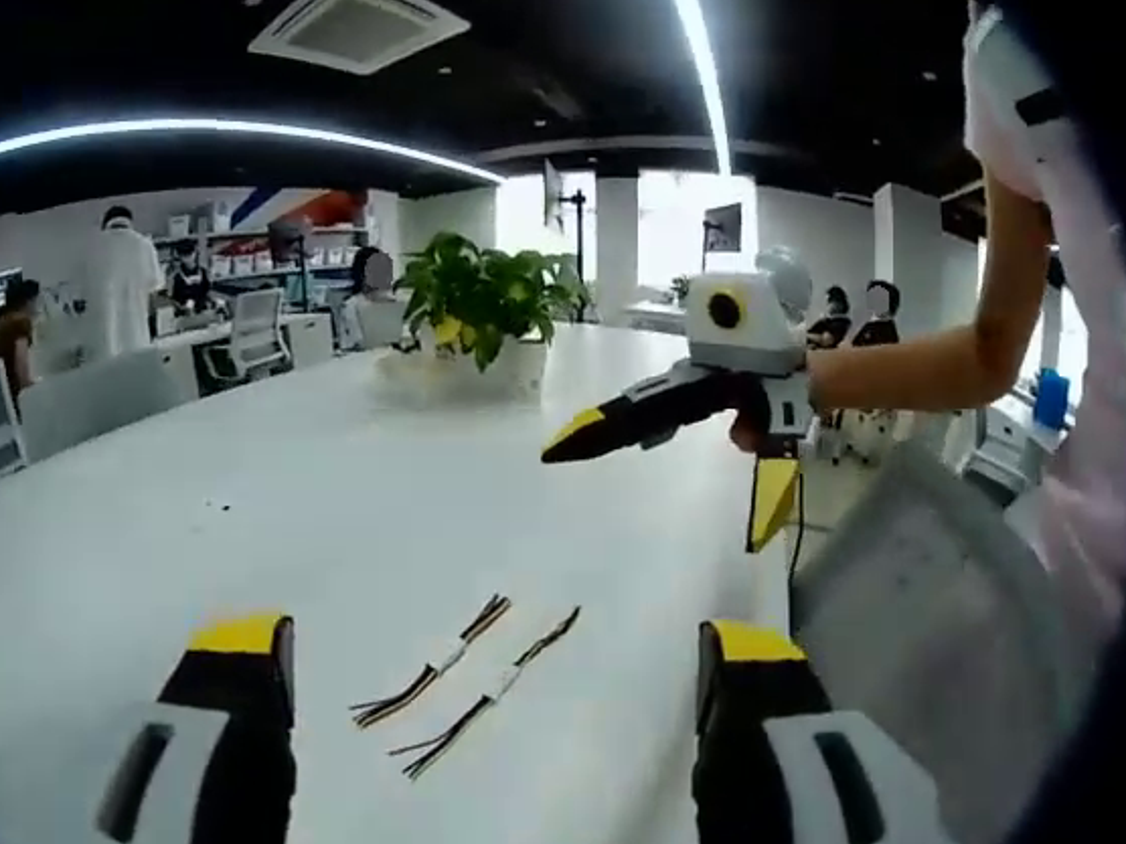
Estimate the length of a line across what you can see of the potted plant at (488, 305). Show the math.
Real span ≈ 26.4 cm
Endpoints: (473, 384), (500, 251)
Apparent span = √((500 − 473)² + (384 − 251)²) = 136 px
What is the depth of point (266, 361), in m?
2.745
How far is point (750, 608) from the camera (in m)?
0.299
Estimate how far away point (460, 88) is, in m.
3.142
